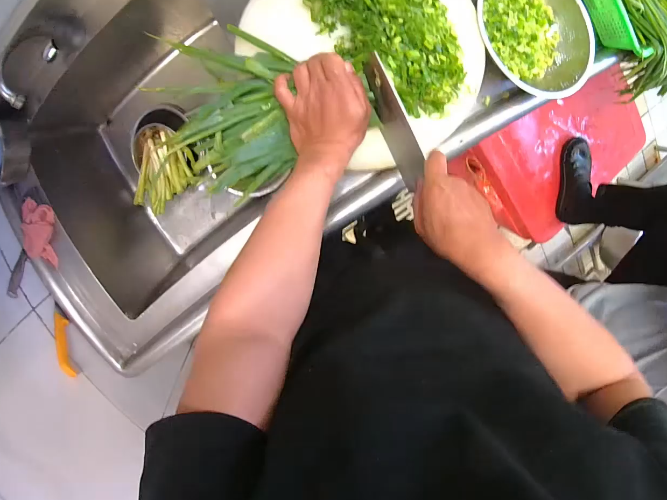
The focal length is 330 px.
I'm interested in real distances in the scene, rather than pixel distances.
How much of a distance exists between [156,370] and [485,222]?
71.7cm

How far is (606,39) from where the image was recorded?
419 mm

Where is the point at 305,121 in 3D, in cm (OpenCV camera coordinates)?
(-4.0, -15.7, 39.0)

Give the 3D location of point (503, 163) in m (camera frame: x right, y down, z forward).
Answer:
(0.453, -0.236, 0.790)

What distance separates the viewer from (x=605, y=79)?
2.360 ft

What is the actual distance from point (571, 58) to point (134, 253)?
3.668 ft

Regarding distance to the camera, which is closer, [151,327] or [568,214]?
[151,327]

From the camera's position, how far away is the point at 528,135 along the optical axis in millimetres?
787

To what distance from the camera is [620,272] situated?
588 mm

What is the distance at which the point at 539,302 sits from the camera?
29.2 centimetres

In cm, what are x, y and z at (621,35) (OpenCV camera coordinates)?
(54.9, -44.4, 36.9)

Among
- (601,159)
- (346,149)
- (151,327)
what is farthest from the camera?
(601,159)

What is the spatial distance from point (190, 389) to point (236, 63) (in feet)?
1.22

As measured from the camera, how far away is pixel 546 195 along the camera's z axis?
836 mm

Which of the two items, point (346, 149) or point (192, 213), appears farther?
point (192, 213)

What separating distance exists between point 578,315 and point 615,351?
0.198 ft

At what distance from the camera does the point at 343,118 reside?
377 mm

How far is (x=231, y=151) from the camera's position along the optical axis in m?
0.41

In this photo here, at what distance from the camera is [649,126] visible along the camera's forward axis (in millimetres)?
1327

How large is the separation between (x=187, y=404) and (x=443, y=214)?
1.023 ft

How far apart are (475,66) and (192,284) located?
23.72 inches

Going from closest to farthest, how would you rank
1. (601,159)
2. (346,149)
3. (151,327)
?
1. (346,149)
2. (151,327)
3. (601,159)
